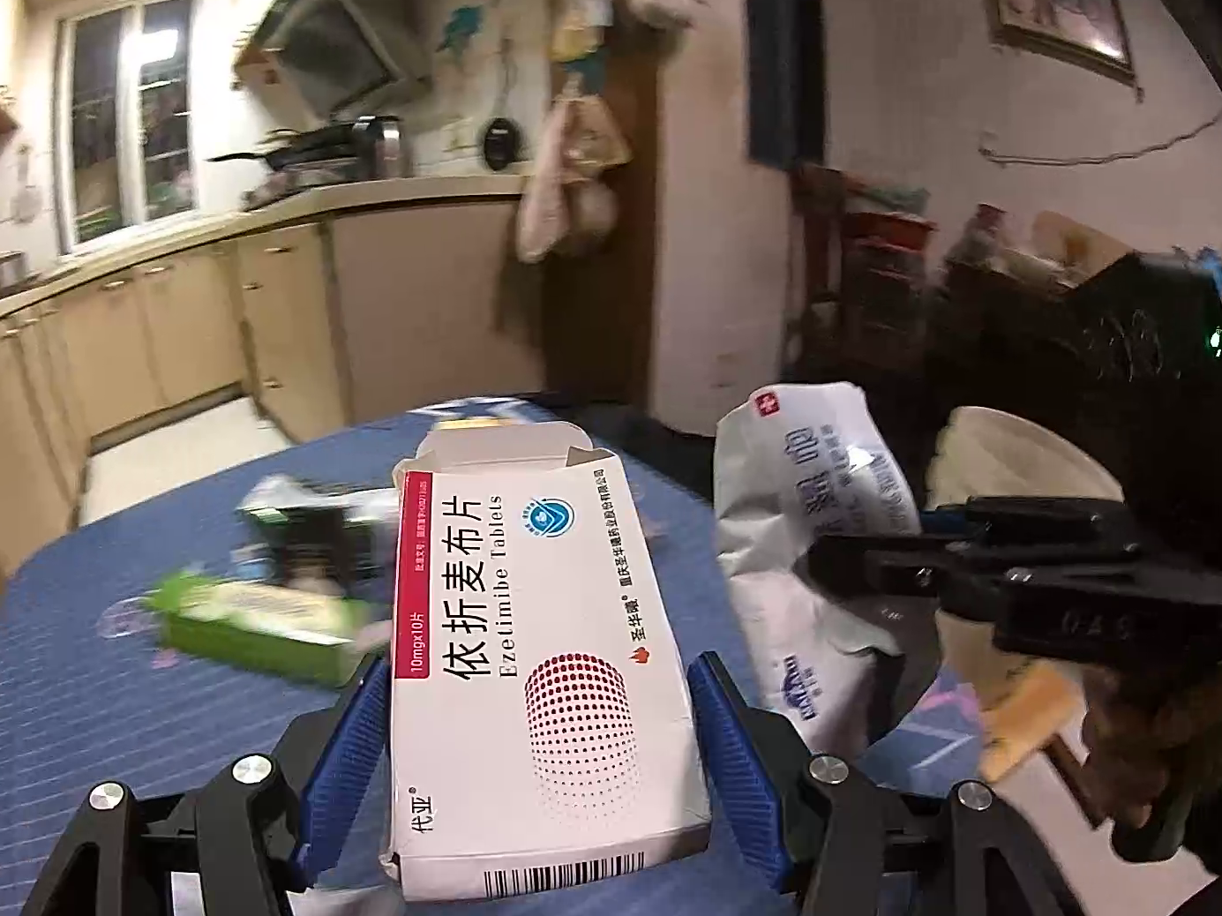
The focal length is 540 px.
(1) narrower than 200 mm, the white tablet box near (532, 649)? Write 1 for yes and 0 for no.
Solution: 1
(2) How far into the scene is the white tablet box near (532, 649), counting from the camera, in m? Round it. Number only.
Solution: 0.11
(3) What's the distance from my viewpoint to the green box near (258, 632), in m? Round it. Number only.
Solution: 0.26
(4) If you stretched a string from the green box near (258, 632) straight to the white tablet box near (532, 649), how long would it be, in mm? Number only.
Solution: 217
